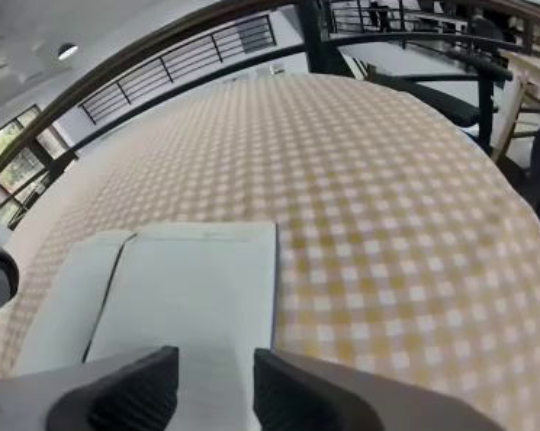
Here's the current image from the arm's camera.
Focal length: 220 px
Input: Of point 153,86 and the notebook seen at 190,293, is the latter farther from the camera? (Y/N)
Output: N
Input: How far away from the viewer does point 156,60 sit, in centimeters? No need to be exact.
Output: 546 centimeters.
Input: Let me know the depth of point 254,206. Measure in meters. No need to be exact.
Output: 0.21 meters, roughly.
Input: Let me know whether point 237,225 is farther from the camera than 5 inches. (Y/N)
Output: Y
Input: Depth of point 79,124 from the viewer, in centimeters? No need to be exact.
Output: Looks like 526 centimeters.
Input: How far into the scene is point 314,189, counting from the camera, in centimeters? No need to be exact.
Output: I'd say 21 centimeters.
